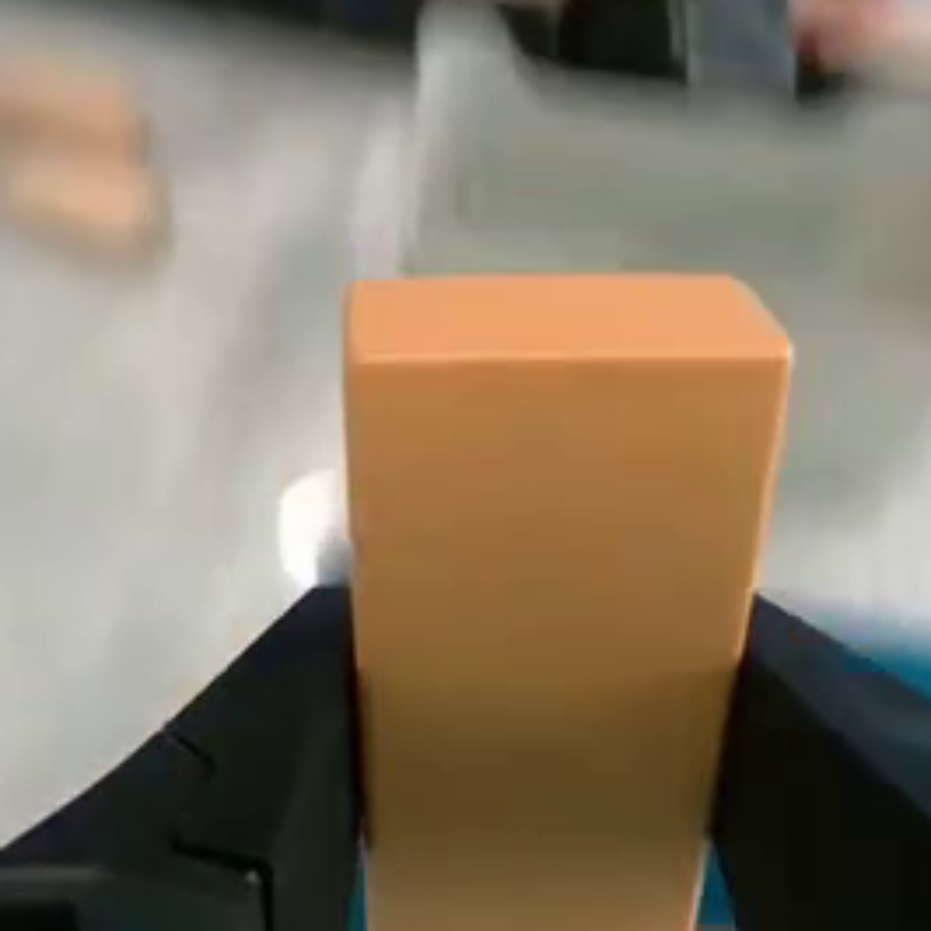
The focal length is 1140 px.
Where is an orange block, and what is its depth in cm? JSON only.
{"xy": [561, 607], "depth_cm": 8.3}
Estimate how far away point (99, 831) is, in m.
0.062
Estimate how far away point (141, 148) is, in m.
0.459
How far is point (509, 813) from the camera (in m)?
0.093
